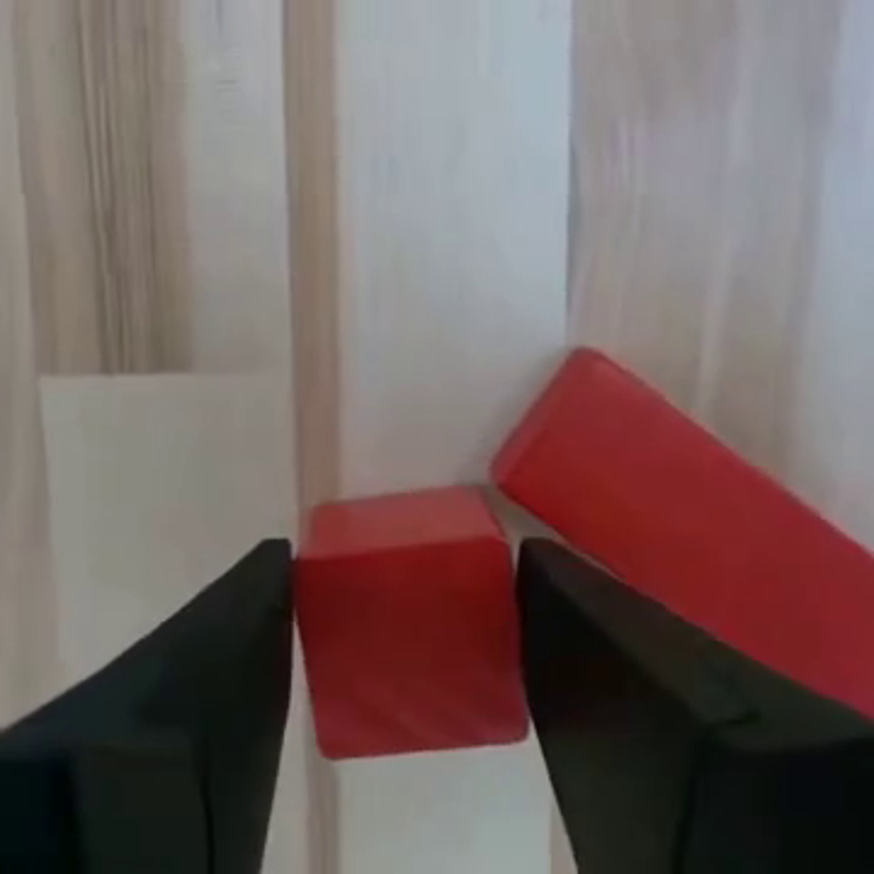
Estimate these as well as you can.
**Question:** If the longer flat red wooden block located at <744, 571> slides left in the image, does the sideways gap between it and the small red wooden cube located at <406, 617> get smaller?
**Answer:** Yes.

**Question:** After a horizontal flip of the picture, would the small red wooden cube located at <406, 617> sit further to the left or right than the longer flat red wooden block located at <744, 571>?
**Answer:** Right.

